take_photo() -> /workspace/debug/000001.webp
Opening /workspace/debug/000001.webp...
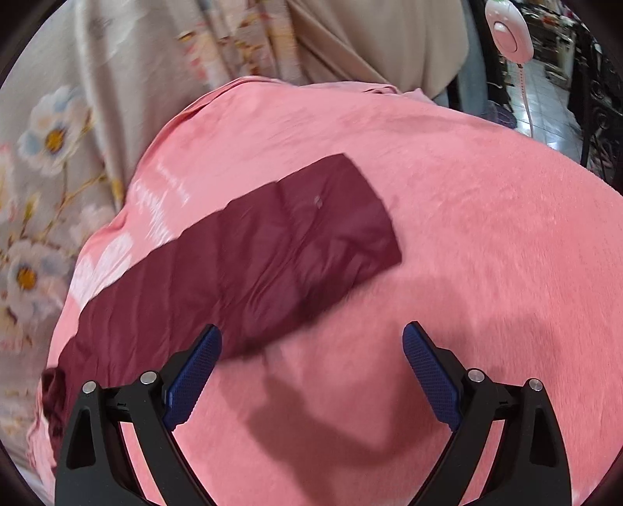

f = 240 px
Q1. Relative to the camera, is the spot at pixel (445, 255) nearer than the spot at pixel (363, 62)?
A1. yep

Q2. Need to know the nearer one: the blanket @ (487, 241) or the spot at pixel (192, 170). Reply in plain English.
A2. The blanket @ (487, 241) is closest.

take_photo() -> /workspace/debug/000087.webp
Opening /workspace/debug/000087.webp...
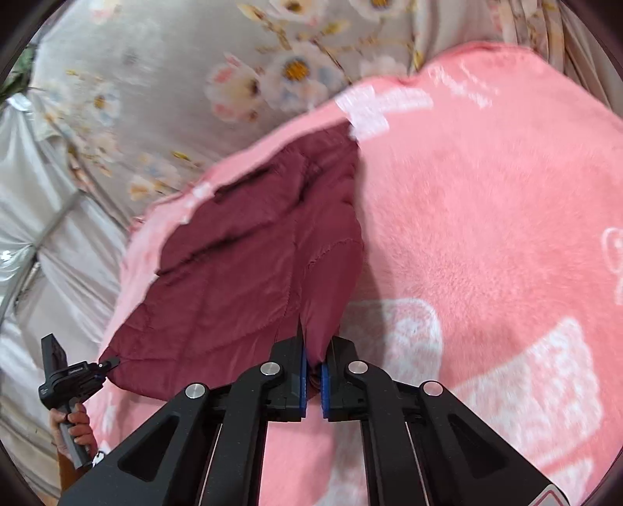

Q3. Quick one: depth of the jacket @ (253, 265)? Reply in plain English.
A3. About 26.7 centimeters from the camera.

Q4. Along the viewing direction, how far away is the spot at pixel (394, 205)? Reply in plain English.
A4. The camera is 24.6 centimeters from the spot at pixel (394, 205).

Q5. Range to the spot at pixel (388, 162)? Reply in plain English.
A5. It's roughly 29.7 centimeters from the lens.

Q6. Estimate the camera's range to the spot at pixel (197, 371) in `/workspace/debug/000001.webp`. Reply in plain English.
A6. The camera is 8.2 centimeters from the spot at pixel (197, 371) in `/workspace/debug/000001.webp`.

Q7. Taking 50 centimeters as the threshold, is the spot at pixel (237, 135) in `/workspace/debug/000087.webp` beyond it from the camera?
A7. yep

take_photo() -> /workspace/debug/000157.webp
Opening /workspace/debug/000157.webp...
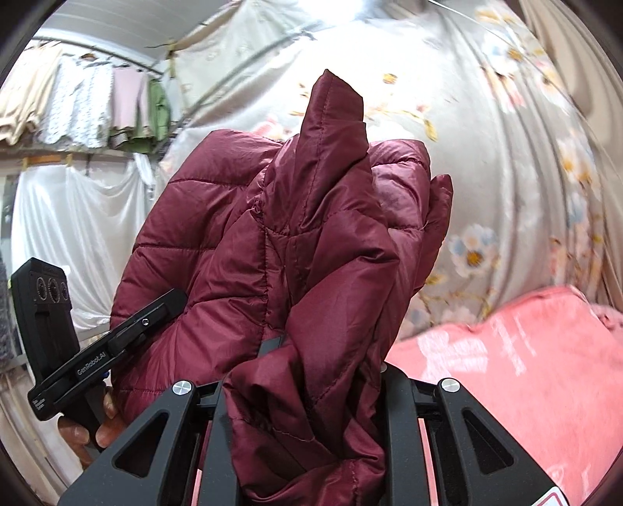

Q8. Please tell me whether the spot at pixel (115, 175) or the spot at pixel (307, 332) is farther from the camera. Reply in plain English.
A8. The spot at pixel (115, 175) is further away.

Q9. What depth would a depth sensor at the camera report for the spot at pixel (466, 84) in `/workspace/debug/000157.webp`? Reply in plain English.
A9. Maybe 44.0 centimeters.

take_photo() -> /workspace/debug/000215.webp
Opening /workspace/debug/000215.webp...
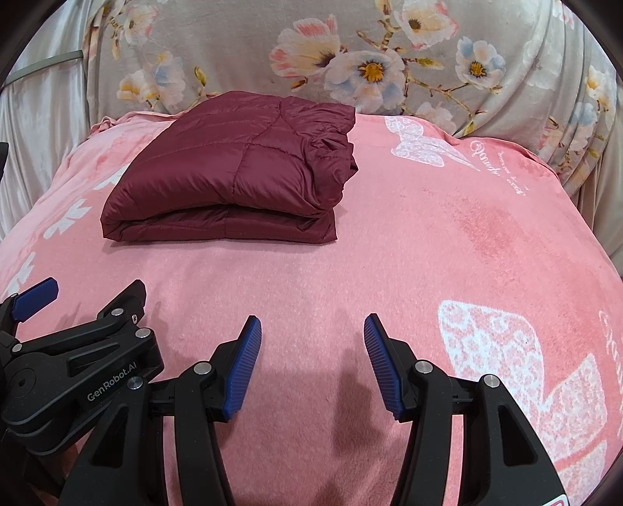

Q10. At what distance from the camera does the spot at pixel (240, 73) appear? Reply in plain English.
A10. Estimated at 47.8 centimeters.

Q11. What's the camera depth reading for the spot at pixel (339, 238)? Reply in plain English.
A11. It's roughly 21.2 centimeters from the lens.

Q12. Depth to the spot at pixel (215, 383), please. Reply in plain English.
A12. Looks like 7.2 centimeters.

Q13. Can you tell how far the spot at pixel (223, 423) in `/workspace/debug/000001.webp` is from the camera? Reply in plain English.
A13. Around 10.5 centimeters.

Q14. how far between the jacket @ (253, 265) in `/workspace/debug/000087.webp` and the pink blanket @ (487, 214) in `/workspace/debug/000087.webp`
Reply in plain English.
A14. Looks like 24.7 centimeters.

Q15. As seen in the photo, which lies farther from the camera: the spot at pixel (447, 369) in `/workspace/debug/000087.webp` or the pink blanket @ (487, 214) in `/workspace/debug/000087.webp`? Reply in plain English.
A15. The pink blanket @ (487, 214) in `/workspace/debug/000087.webp` is more distant.

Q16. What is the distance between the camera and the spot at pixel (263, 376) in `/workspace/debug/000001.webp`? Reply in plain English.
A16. The camera is 11.1 centimeters from the spot at pixel (263, 376) in `/workspace/debug/000001.webp`.

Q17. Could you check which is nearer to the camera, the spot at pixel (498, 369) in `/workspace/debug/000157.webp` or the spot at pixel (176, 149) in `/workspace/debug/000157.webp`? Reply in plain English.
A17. The spot at pixel (498, 369) in `/workspace/debug/000157.webp` is in front.

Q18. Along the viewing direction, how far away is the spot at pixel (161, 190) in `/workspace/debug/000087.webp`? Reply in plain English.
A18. Depth: 77.5 centimeters.

